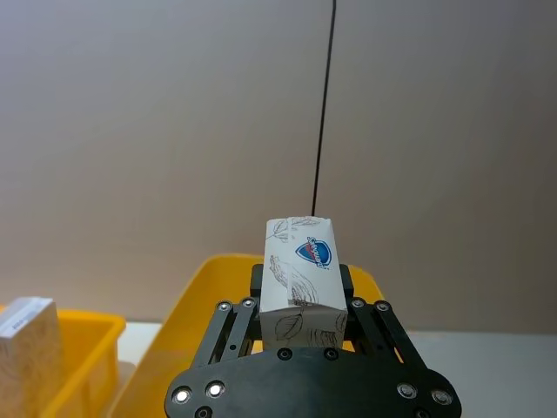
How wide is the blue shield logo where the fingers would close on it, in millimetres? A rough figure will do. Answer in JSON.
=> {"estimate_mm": 14}
